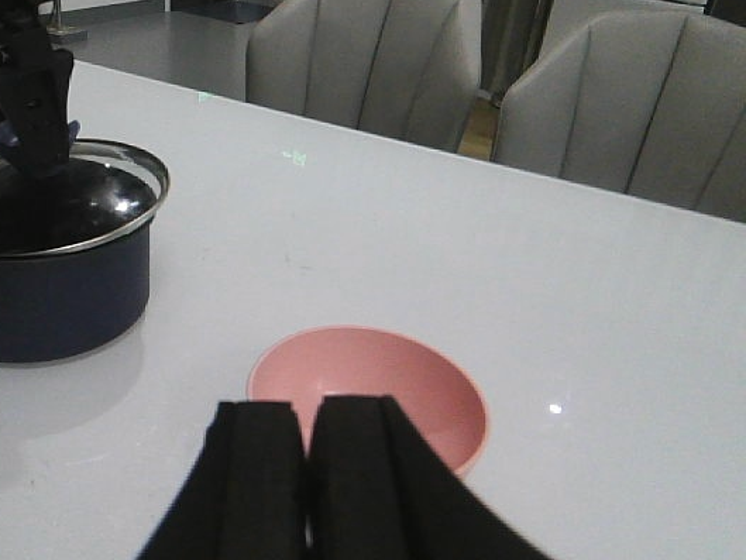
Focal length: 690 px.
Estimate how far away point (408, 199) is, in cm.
78.2
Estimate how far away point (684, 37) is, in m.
1.195
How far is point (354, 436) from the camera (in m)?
0.100
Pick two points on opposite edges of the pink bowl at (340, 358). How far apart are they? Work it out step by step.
Actual span ≈ 13.4 cm
Edge pixels: (253, 370), (487, 415)
Apparent span = sqrt((487 - 253)^2 + (415 - 370)^2) = 238 px
